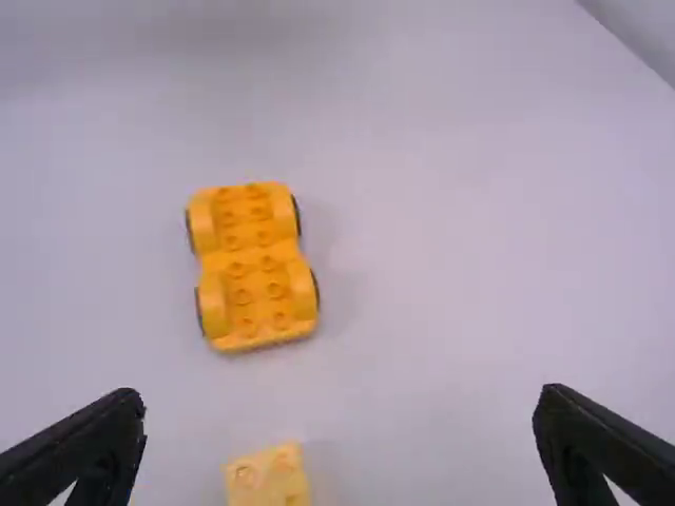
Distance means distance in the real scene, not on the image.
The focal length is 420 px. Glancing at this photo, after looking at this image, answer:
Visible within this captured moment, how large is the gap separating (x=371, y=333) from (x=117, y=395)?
157 millimetres

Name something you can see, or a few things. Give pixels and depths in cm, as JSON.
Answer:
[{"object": "light yellow block", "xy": [269, 478], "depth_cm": 16.9}]

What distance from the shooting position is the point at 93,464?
0.253 ft

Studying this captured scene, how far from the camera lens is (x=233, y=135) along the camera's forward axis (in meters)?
0.283

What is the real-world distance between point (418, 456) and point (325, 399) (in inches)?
2.09

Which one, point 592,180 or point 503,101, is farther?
point 503,101

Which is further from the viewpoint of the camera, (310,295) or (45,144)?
(45,144)

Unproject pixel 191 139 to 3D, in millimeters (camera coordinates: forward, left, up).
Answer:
(277, 99, 80)

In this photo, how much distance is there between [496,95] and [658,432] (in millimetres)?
262

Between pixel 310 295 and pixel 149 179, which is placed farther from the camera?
pixel 149 179

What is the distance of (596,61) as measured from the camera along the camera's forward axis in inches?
15.18

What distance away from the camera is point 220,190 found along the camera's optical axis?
231mm

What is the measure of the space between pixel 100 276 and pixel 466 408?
0.209 meters

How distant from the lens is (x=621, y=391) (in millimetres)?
231

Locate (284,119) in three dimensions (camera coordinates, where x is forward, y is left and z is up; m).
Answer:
(0.296, 0.039, 0.099)

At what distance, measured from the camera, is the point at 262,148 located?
281 mm

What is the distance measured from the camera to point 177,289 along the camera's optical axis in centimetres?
22.7

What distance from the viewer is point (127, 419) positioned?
3.49 inches
